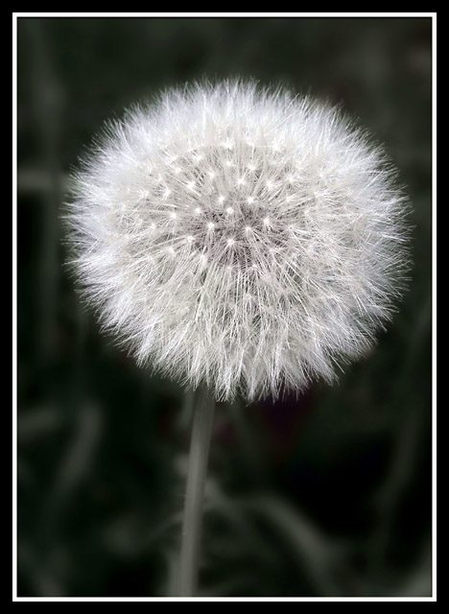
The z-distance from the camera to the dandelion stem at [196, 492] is 10 cm.
